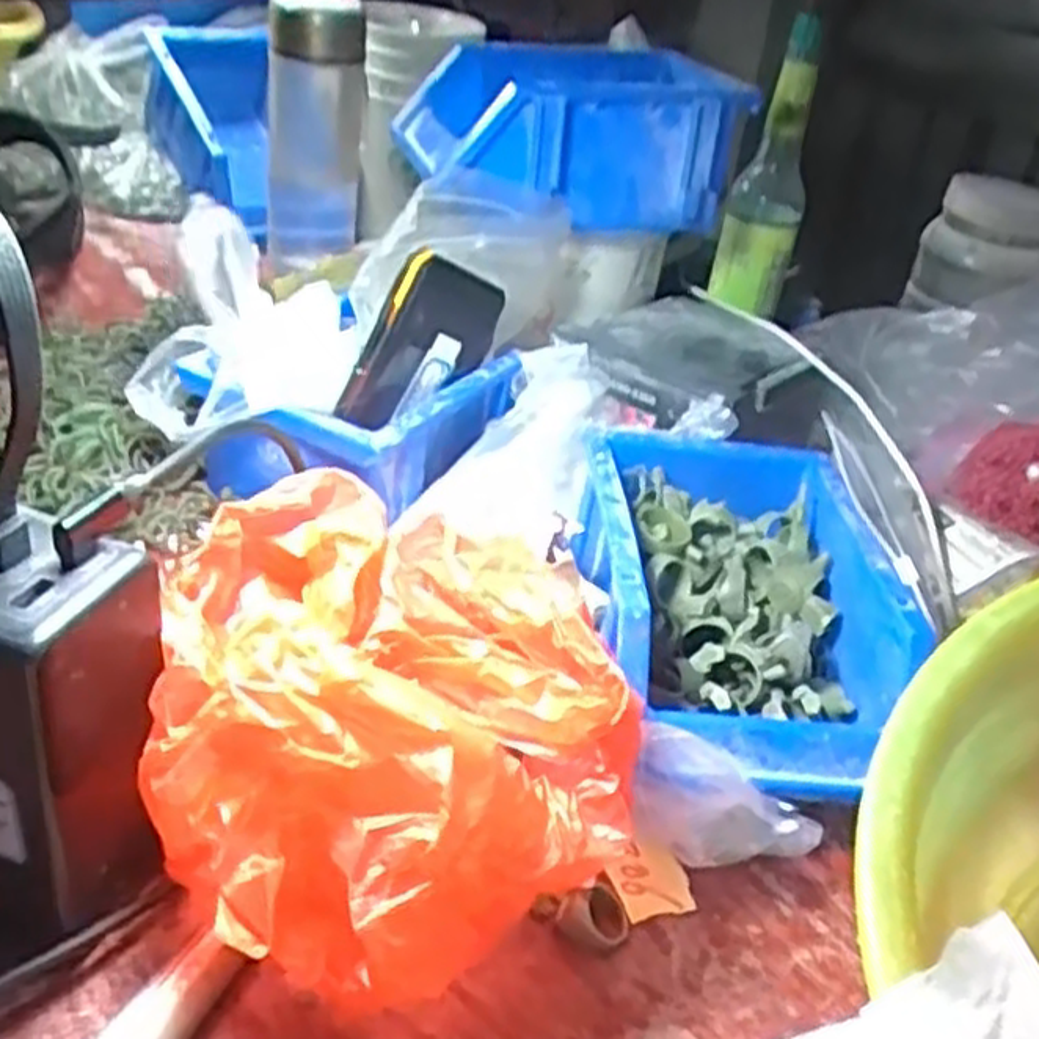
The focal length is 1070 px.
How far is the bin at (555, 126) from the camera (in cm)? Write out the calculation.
Opposite edges: (391, 124), (734, 145)
Real size ≈ 20.7 cm
Size in pixels = √((734 − 391)² + (145 − 124)²) = 344 px
Distance = focal length × real size / size in pixels = 1070 × 20.7 / 344 = 64.4 cm
